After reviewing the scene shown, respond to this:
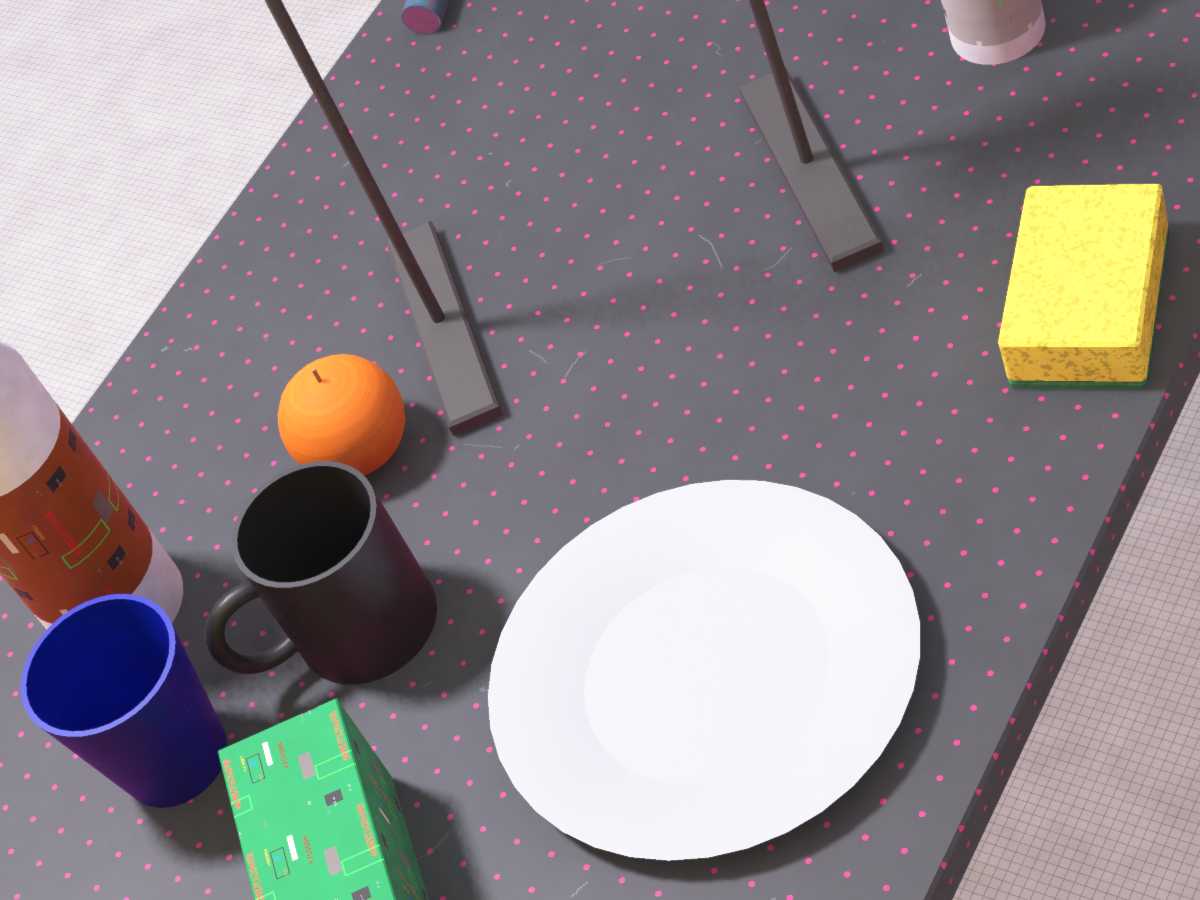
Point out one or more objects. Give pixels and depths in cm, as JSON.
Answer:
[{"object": "sponge", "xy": [1085, 287], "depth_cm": 122.6}, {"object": "cup", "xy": [113, 679], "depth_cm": 124.5}]

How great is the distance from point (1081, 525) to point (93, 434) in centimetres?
58.5

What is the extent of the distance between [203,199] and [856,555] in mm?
1867

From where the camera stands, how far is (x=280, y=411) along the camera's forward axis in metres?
1.315

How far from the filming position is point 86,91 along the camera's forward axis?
3.122 m

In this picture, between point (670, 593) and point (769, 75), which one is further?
point (769, 75)

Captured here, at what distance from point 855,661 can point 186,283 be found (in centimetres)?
53.1

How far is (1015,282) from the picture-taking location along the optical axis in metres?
1.241

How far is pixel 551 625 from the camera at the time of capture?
48.26 inches

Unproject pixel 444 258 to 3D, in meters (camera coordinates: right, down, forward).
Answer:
(-0.091, -0.112, 1.412)

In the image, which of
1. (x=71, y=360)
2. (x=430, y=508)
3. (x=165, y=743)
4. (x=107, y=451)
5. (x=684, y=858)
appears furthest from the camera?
(x=71, y=360)

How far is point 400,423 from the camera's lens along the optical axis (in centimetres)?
131.8

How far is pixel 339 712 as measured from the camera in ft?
3.768

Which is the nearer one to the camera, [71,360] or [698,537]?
[698,537]

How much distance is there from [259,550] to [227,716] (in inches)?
3.69

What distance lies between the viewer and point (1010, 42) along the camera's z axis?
138.1 centimetres

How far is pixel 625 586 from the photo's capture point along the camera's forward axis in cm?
123.3

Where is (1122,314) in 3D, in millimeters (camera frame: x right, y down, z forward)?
(261, -68, 1208)
